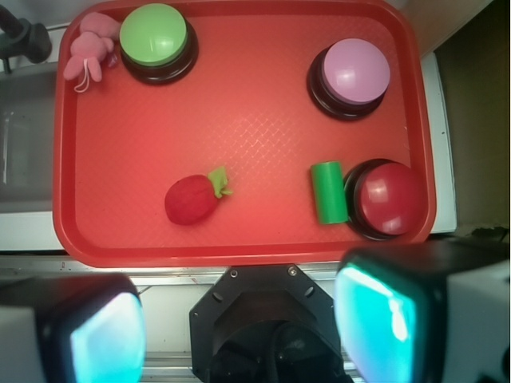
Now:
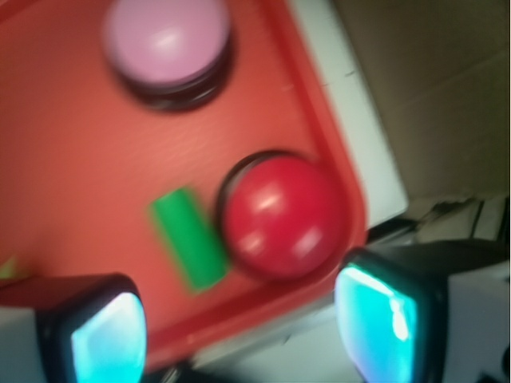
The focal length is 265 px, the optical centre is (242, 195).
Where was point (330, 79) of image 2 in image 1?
[429, 132]
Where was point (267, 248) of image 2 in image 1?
[372, 216]
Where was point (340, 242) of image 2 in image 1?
[410, 232]
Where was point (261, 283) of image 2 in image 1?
[349, 243]
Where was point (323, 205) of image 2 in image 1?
[412, 201]
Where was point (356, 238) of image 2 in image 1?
[421, 232]
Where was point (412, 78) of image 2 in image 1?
[482, 147]
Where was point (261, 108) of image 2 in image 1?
[383, 136]
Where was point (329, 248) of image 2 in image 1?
[407, 228]
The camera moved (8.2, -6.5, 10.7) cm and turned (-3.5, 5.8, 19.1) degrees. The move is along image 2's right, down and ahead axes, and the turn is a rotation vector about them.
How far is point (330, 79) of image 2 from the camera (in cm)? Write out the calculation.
In image 1: (429, 132)
Lens distortion: too large to triangulate
Depth ≈ 19.7 cm
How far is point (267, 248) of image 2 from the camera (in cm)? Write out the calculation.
In image 1: (372, 216)
Lens distortion: small
Corrected for the turn = (372, 216) rotated by (3.5, -5.8, -19.1) degrees = (338, 162)
Parallax in y = 162 − 248 = -86 px
Pixels from centre = 162 − 195 = -33 px
Depth = (focal length × move down − pixels from centre × move ahead) / parallax = (265 × (-6.5) − (-33) × 10.7) / (-86) = (-1722.5 − (-353.1)) / (-86) = -1369.4 / (-86) = 15.9 cm
